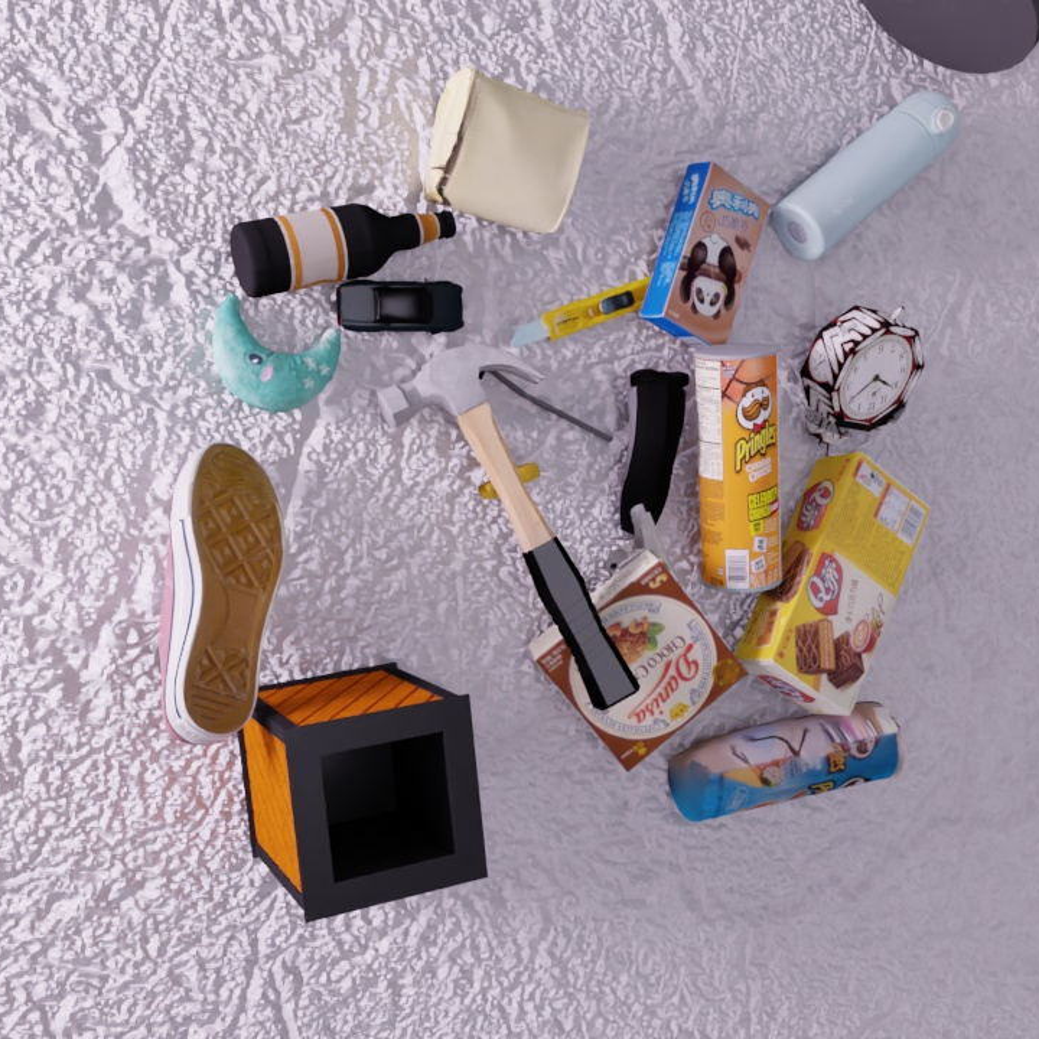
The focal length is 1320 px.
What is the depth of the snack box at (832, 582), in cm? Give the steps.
Opposite edges: (882, 471), (786, 697)
Real span parallel to the image plane ≈ 23.4 cm
Span in the image = √((882 − 786)² + (697 − 471)²) = 246 px
Depth = focal length × real span ÷ span in the image = 1320 × 23.4 ÷ 246 = 125.6 cm
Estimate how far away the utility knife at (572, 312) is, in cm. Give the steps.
Opposite edges: (511, 339), (646, 292)
Real span parallel to the image plane ≈ 12.8 cm
Span in the image = √((646 − 511)² + (339 − 292)²) = 143 px
Depth = focal length × real span ÷ span in the image = 1320 × 12.8 ÷ 143 = 118.2 cm
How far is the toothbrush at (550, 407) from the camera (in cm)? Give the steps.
Opposite edges: (486, 371), (611, 441)
Real span parallel to the image plane ≈ 12.6 cm
Span in the image = √((611 − 486)² + (441 − 371)²) = 143 px
Depth = focal length × real span ÷ span in the image = 1320 × 12.6 ÷ 143 = 116.3 cm
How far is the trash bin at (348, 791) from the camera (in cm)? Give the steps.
Opposite edges: (247, 811), (476, 769)
Real span parallel to the image plane ≈ 18.1 cm
Span in the image = √((476 − 247)² + (811 − 769)²) = 233 px
Depth = focal length × real span ÷ span in the image = 1320 × 18.1 ÷ 233 = 102.5 cm
